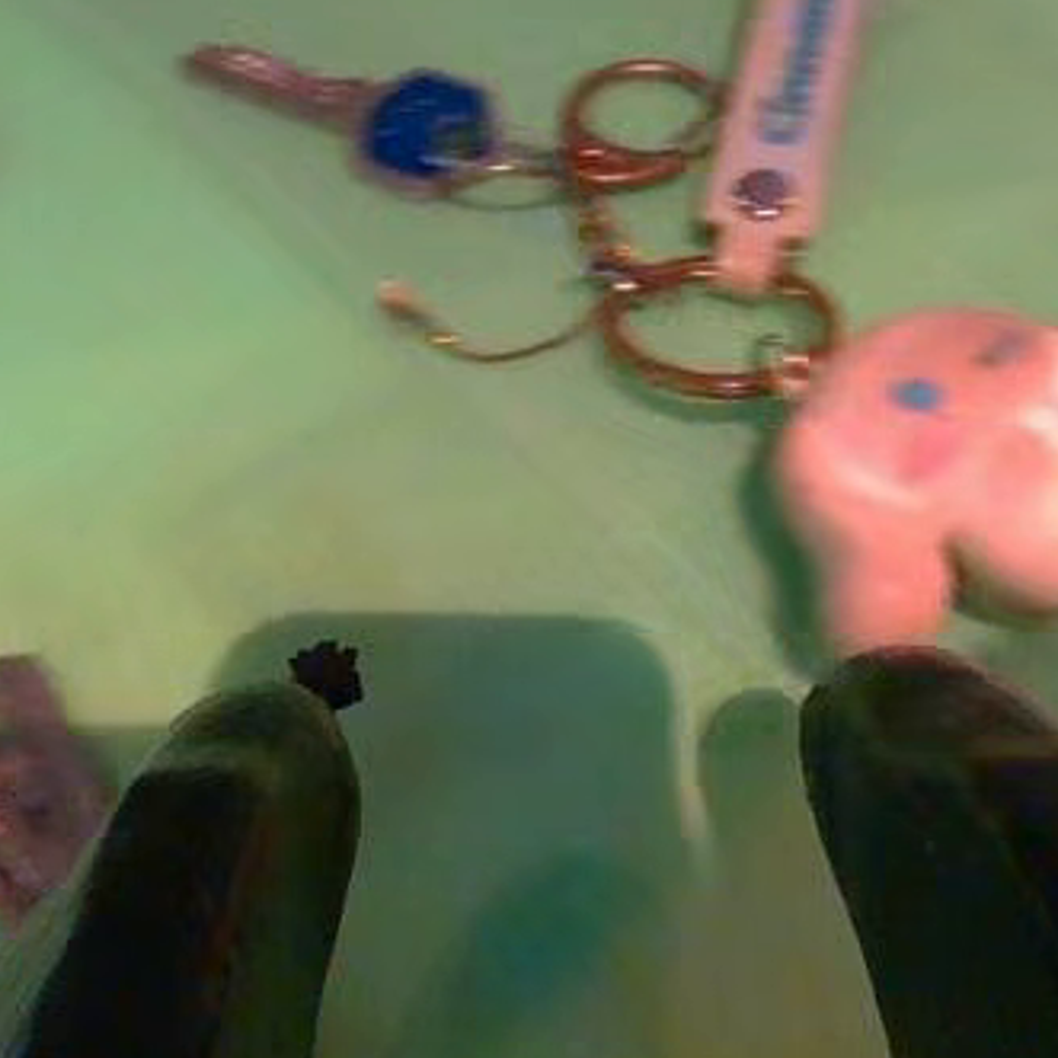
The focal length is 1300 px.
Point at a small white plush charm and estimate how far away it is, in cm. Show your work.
Position in the image: (995, 461)
Edge pixels: (961, 313), (1008, 593)
Size in pixels = sqrt((1008 - 961)**2 + (593 - 313)**2) = 284 px
True size ~ 2.9 cm
Distance from the camera = focal length * true size / size in pixels = 1300 * 2.9 / 284 = 13.3 cm
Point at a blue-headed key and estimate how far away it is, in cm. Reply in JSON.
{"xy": [381, 119], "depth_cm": 17.4}
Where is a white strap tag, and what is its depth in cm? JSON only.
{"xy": [787, 65], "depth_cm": 17.2}
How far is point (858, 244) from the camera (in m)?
0.176
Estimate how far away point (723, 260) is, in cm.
16.2
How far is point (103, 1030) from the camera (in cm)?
6.4
